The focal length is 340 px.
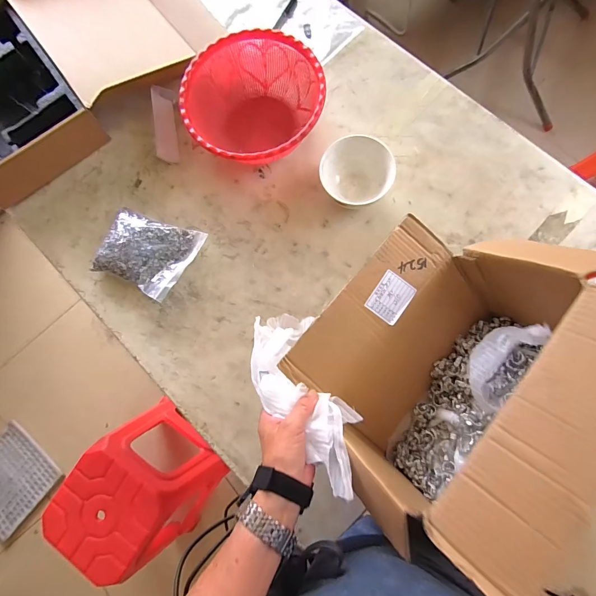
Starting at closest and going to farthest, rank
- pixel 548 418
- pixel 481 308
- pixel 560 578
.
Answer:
pixel 548 418 → pixel 481 308 → pixel 560 578

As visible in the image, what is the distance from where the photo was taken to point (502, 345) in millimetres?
389

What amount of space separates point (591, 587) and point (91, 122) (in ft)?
6.424

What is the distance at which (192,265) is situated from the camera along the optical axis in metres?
0.636

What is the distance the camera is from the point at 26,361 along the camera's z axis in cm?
134.7

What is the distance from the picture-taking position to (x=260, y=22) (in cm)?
71.2

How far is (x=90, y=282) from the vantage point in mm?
650

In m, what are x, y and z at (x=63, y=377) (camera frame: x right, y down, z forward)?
(-0.919, 0.311, 1.331)

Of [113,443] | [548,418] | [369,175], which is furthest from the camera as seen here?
[113,443]

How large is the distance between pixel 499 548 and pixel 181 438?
1.241 m

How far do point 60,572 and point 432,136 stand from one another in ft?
6.370

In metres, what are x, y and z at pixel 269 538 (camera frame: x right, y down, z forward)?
(-0.029, 0.242, 0.343)

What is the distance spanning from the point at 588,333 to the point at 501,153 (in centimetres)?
45.5

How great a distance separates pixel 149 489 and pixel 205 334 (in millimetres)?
513

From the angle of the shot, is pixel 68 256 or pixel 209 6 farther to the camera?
pixel 209 6

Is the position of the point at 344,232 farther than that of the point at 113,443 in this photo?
No

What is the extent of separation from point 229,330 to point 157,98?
1.584 ft

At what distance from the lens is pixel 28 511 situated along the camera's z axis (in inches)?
50.08

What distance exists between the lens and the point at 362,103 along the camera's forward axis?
66.2cm

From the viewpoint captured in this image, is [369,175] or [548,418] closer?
[548,418]

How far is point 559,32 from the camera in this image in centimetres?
125.5

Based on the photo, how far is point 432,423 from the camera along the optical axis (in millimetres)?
500

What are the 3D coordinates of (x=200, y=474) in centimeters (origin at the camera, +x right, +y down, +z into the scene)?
(-29.5, 53.6, 102.9)
